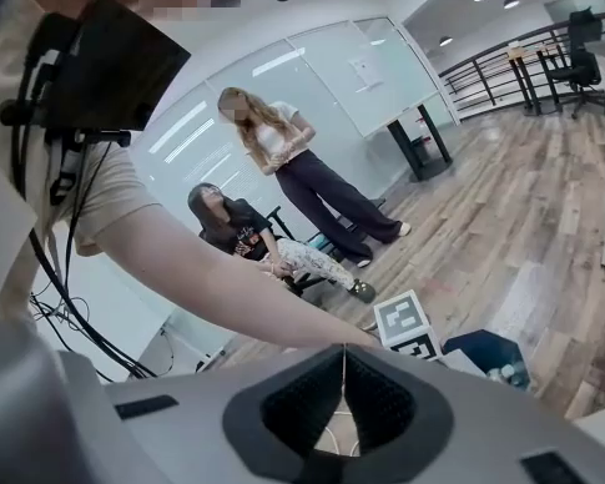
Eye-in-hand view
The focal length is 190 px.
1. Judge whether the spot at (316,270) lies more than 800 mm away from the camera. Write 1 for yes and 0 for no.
1
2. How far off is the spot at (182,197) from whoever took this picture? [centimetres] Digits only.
198.2
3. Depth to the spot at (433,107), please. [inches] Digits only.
96.5
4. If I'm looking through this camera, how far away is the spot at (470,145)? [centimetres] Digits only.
160.9
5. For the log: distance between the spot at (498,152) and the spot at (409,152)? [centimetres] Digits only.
95.0
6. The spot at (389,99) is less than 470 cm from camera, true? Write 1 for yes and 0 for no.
1
